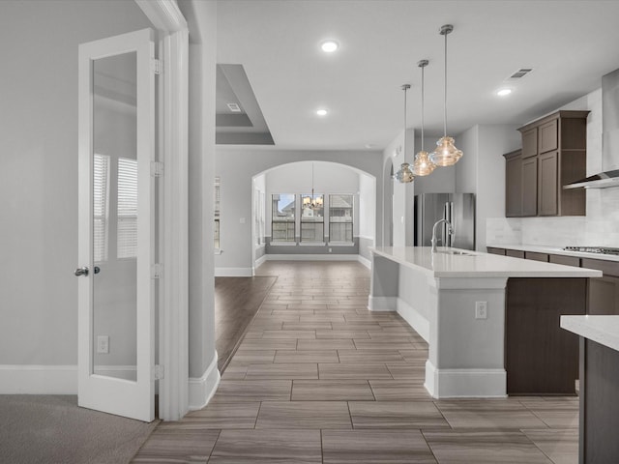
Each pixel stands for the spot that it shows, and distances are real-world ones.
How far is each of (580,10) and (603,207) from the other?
2550 mm

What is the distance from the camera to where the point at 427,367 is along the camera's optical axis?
265 centimetres

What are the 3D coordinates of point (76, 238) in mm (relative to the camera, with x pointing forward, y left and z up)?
(2646, 1621, -44)

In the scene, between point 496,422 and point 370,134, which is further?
point 370,134

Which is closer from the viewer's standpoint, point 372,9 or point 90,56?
point 90,56

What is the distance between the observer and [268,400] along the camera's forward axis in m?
2.46

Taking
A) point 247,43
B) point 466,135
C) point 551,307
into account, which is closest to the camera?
point 551,307

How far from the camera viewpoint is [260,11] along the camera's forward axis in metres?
2.97

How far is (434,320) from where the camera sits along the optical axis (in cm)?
256

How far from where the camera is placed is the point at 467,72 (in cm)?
411

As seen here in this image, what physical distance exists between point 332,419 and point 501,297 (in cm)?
135

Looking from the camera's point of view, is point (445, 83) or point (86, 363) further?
point (445, 83)

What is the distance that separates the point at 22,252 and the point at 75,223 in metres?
0.42

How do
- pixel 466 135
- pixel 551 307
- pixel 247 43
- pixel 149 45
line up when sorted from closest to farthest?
pixel 149 45, pixel 551 307, pixel 247 43, pixel 466 135

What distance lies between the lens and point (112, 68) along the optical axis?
2.27 m

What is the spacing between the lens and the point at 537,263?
2793 mm

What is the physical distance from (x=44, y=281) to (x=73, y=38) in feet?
5.57

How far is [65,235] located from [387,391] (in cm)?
247

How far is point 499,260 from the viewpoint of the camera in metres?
3.03

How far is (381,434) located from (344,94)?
3973 millimetres

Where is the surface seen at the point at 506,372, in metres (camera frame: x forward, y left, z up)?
(2.54, -1.31, -0.94)

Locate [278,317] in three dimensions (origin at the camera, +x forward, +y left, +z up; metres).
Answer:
(4.66, 0.39, -1.05)

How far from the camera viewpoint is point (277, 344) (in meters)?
3.61
